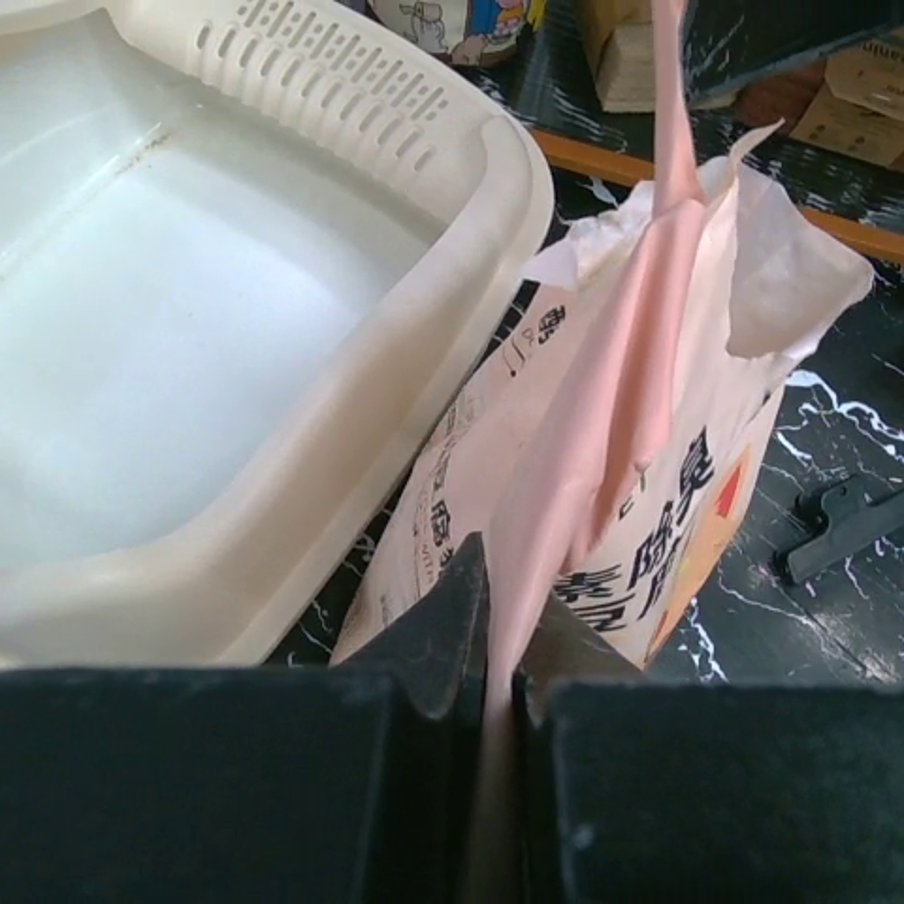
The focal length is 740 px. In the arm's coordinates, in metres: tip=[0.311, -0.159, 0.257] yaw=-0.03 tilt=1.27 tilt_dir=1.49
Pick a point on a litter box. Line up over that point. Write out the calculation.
Litter box: pixel (194, 315)
Going straight down, the gripper lands at: (426, 684)
Offset right in the picture ≈ -0.141 m
Offset up in the picture ≈ 0.195 m
Picture right, in the arm's axes = (cos(yaw), sin(yaw)) = (cos(-0.03), sin(-0.03)) = (1.000, -0.030)
Picture up, in the arm's axes = (-sin(yaw), cos(yaw)) = (0.030, 1.000)
Move = offset right × picture right + offset up × picture up = -0.141 × (1.000, -0.030) + 0.195 × (0.030, 1.000) = (-0.135, 0.199) m
New position = tip + move = (0.311, -0.159) + (-0.135, 0.199) = (0.176, 0.040) m
Length of the move = √((-0.135)² + 0.199²) = 0.240 m
Lined up to begin with (within 0.02 m)? 0.240 ≥ 0.02, so no
